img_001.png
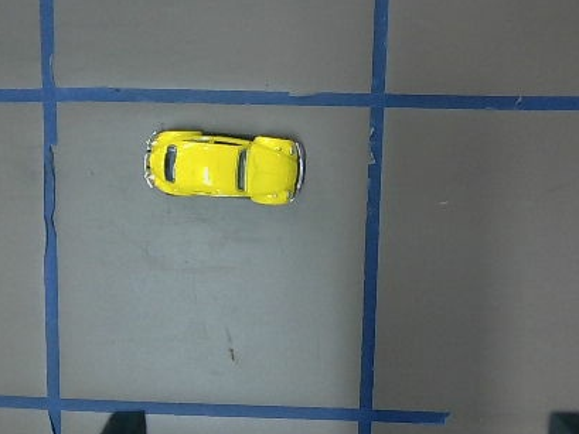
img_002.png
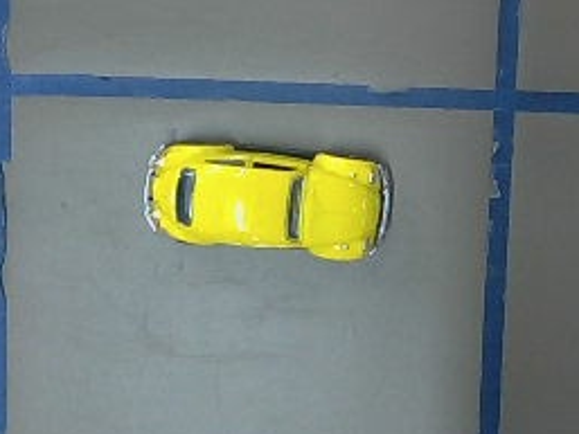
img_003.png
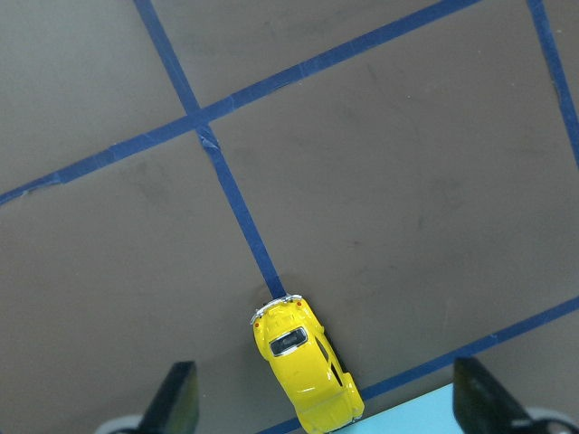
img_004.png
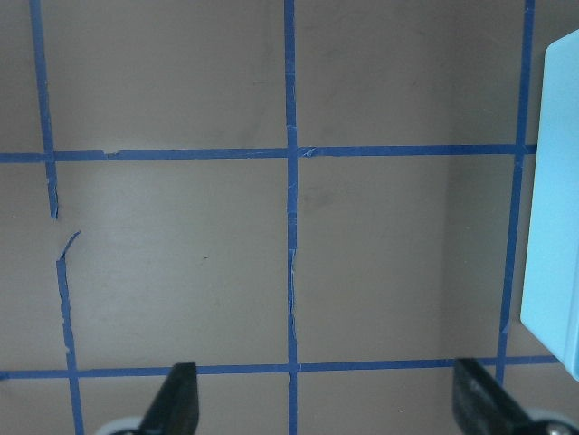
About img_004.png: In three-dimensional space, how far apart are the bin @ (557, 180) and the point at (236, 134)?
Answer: About 315 mm
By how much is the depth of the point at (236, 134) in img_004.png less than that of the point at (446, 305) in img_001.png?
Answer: 67 mm
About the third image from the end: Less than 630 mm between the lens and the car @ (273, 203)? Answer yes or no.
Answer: Yes
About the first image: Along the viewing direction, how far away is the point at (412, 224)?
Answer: About 485 mm
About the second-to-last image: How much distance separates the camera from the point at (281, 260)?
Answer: About 304 mm
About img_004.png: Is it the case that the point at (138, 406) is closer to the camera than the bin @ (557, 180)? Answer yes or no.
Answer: No
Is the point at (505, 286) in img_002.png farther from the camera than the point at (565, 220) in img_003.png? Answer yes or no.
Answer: Yes
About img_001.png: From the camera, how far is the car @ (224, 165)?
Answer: About 446 mm
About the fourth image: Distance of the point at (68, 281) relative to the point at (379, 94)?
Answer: About 380 mm
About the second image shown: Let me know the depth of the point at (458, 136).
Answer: About 490 mm
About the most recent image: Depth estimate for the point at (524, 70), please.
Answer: About 423 mm
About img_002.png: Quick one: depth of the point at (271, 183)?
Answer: About 465 mm
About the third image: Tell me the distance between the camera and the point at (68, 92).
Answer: About 278 mm
